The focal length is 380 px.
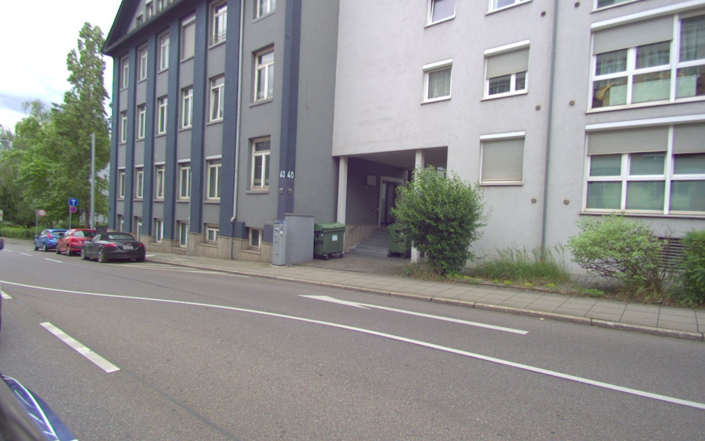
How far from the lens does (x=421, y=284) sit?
10127 mm

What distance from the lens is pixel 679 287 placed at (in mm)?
8710

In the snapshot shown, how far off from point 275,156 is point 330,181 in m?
2.74

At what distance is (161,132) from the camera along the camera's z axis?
23236mm

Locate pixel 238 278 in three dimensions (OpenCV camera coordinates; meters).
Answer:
(-3.66, 1.79, 12.27)

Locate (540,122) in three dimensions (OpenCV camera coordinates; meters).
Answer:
(5.62, -2.84, 11.59)

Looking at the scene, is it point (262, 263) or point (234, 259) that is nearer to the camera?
point (262, 263)

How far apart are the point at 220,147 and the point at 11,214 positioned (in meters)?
59.3

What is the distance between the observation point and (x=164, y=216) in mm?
21570

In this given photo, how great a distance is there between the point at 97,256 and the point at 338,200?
10.9 meters

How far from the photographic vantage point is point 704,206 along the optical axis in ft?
30.9

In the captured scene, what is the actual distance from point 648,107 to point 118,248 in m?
19.5

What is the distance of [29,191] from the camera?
40.8 m

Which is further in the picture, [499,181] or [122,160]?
[122,160]

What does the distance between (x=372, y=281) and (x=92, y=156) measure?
36392 mm

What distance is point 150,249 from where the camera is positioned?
22.6 m

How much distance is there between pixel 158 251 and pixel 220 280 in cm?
1270

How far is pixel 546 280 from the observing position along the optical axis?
984 centimetres

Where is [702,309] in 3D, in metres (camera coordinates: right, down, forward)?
(6.38, 1.58, 7.17)

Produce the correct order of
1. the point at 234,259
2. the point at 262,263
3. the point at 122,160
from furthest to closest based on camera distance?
the point at 122,160 → the point at 234,259 → the point at 262,263

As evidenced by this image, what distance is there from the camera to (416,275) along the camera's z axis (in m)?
11.2

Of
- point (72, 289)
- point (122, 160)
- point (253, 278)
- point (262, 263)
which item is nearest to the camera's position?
point (72, 289)
